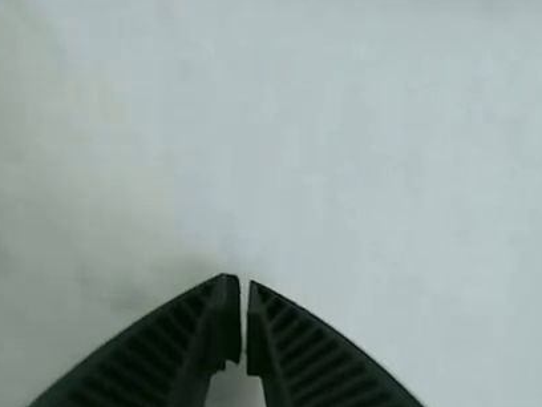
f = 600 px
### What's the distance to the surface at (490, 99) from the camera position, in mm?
134 millimetres.

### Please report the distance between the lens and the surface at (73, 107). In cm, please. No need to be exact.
13 centimetres.

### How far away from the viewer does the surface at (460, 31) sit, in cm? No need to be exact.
14 centimetres.

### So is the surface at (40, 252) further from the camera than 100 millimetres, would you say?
Yes.

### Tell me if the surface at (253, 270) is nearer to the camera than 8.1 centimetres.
No.

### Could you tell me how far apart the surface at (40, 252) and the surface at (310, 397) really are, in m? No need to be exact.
0.07 metres.

